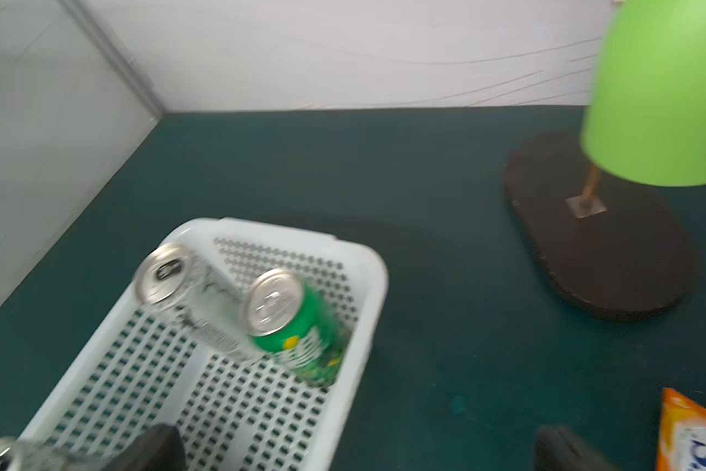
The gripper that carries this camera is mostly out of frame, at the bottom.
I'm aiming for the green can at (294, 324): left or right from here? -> left
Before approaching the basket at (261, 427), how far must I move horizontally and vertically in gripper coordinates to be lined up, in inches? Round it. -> left by 3 in, then down by 9 in
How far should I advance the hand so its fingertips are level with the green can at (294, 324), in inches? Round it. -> approximately 7 in
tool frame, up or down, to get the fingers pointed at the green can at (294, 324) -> down
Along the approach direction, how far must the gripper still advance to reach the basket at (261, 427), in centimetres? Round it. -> approximately 19 cm
